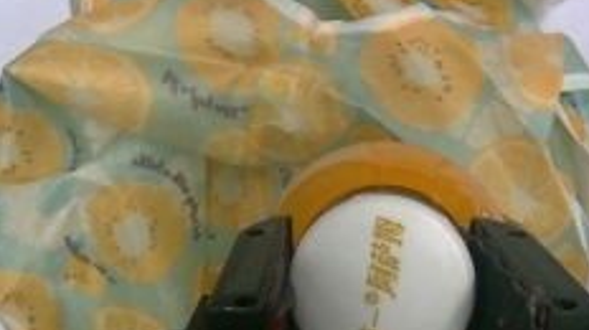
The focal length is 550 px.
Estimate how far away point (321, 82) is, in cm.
21.9
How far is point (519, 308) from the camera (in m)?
0.08
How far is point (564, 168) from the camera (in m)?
0.24
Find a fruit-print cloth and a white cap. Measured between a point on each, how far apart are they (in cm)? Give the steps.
Fruit-print cloth: pixel (229, 62), depth ≈ 22.5 cm
White cap: pixel (384, 277), depth ≈ 9.5 cm
Gap in the image plane ≈ 9.5 cm
Depth gap = 22.5 − 9.5 = 13.0 cm
Total distance = √(gap in the image plane² + depth gap²) = √(9.5² + 13.0²) = 16.1 cm
